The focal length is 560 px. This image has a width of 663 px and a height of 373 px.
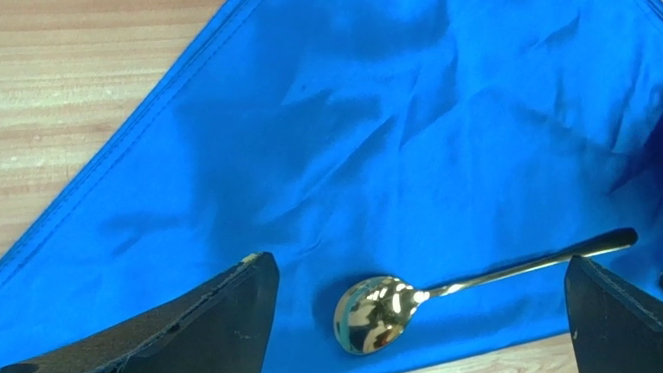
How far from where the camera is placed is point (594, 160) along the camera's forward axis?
341 mm

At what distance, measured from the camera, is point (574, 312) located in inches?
5.18

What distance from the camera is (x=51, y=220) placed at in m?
0.29

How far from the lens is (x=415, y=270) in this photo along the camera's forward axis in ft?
1.06

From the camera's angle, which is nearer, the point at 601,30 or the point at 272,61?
the point at 272,61

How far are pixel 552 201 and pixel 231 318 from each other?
0.27 meters

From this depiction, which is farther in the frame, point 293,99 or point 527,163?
point 527,163

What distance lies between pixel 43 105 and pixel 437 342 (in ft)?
0.79

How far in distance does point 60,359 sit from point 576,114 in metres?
0.33

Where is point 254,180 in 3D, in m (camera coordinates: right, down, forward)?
(-0.039, -0.003, 0.309)

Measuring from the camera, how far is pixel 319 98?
1.026 feet

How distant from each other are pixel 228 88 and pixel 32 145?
9.5 cm

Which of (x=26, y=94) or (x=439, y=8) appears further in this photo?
(x=439, y=8)

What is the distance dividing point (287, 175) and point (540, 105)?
16.0 cm

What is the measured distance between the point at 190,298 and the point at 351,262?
0.21 m

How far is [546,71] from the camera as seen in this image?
0.33 metres

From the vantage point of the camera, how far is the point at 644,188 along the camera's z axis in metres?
0.35

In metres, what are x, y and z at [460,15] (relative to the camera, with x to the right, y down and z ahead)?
(0.076, -0.101, 0.323)

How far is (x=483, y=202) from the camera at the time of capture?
0.33 metres

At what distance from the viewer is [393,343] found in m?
0.32

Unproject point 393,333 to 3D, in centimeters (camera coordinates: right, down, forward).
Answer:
(3.6, 8.4, 31.9)
